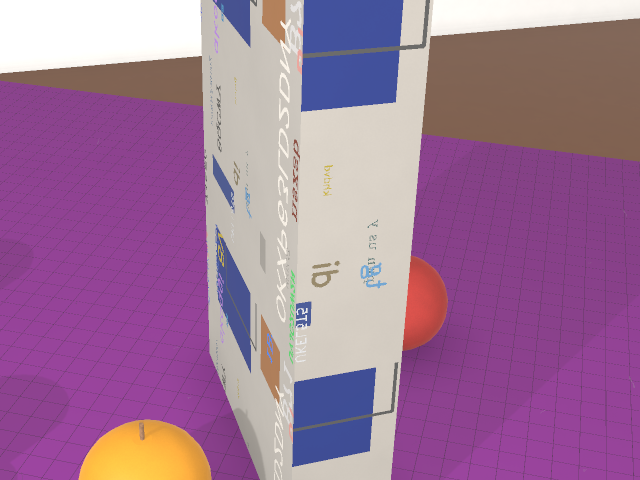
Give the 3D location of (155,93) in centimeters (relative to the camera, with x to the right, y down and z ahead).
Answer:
(-51.4, -45.8, 319.0)

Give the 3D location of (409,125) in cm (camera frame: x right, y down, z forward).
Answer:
(3.9, -5.0, 45.0)

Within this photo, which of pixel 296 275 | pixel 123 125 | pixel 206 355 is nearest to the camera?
pixel 296 275

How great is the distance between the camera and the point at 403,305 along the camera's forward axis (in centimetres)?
49.9

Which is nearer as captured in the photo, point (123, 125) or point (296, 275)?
point (296, 275)

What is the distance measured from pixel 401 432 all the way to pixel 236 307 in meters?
0.138

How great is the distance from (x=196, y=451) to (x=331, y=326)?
0.118 m

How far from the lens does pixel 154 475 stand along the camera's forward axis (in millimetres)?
525

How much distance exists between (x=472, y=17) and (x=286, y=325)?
11.295 feet

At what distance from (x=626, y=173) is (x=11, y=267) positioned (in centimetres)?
58.2

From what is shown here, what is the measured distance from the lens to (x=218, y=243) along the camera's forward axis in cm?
63.6

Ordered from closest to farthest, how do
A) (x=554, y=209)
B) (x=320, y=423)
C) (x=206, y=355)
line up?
1. (x=320, y=423)
2. (x=206, y=355)
3. (x=554, y=209)

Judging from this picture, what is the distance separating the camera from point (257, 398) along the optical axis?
586 mm

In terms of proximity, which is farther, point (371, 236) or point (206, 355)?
point (206, 355)

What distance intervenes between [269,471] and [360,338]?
126mm

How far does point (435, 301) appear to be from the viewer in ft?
2.293

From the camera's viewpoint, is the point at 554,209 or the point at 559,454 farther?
the point at 554,209

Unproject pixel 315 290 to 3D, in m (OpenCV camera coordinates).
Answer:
(-0.002, 0.024, 0.477)

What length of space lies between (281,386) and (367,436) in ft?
0.174

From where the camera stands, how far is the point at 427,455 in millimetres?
634

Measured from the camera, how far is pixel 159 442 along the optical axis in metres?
0.539

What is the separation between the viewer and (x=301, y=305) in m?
0.479

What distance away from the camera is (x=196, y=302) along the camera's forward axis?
0.774 m
